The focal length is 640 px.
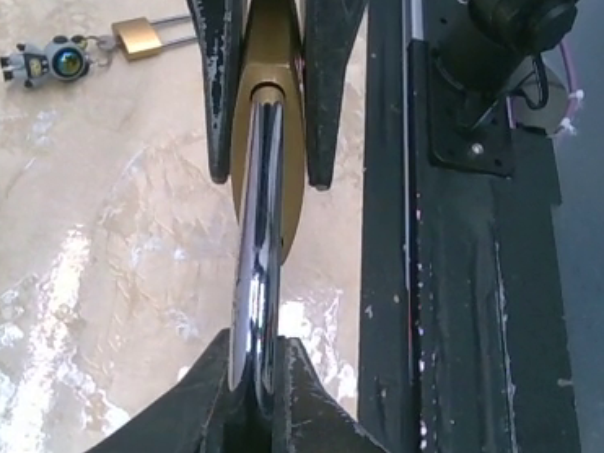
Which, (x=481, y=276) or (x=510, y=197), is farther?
(x=510, y=197)

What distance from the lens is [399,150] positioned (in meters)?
0.497

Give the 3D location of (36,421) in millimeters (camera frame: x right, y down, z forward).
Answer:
(-143, 105, 335)

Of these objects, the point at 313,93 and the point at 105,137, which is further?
the point at 105,137

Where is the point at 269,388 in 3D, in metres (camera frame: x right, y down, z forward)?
(-0.006, 0.028, 0.109)

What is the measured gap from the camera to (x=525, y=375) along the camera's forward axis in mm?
422

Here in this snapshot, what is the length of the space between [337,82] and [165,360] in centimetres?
26.3

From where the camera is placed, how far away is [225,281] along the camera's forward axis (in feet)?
1.324

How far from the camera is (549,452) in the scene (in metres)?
0.401

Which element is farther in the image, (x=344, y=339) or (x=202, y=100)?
(x=202, y=100)

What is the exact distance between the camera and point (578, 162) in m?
0.529

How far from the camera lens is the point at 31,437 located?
0.331 metres

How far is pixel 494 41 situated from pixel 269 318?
0.416m

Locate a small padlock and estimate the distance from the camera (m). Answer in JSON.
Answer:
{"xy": [147, 38], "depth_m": 0.462}

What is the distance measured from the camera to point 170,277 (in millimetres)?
394

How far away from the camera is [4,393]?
0.337m

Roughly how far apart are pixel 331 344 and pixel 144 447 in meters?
0.328

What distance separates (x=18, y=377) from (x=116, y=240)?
0.099 metres
